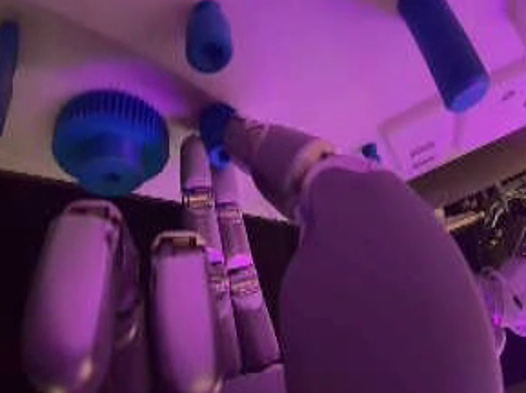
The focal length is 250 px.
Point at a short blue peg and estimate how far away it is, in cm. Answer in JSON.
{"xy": [208, 33], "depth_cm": 5.8}
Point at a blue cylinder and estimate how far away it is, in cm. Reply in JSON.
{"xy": [443, 42], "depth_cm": 5.9}
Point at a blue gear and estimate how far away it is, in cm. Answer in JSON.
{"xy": [110, 139], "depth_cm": 9.2}
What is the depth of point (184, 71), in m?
0.087
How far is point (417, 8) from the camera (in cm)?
6.4
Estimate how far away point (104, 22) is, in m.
0.057
